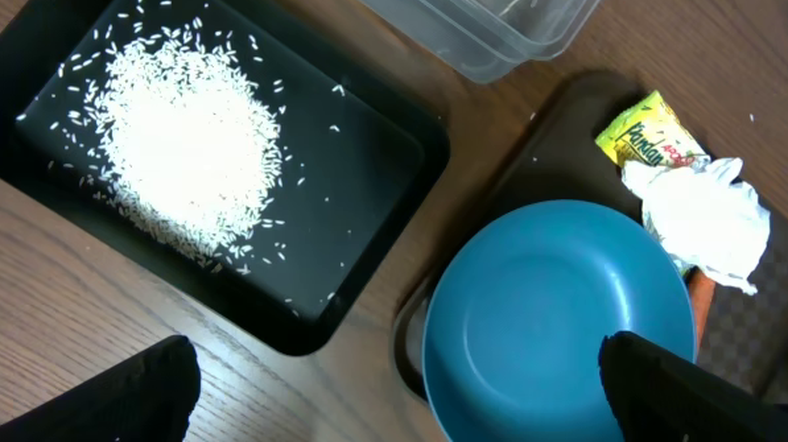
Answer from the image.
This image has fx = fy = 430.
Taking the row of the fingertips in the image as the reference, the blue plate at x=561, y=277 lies above it.
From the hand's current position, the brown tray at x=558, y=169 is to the right.
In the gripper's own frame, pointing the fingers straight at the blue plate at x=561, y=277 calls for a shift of 13.2 centimetres to the right and 12.9 centimetres down.
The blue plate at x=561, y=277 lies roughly 28.0 centimetres from the fingertips.
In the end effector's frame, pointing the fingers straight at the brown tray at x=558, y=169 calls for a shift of 13.1 centimetres to the right and 5.4 centimetres down.
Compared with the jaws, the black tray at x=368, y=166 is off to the left.
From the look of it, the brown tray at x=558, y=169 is 34.6 centimetres from the camera.
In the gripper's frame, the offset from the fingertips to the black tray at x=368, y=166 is 2.1 centimetres to the left, 4.4 centimetres down and 23.4 centimetres forward.
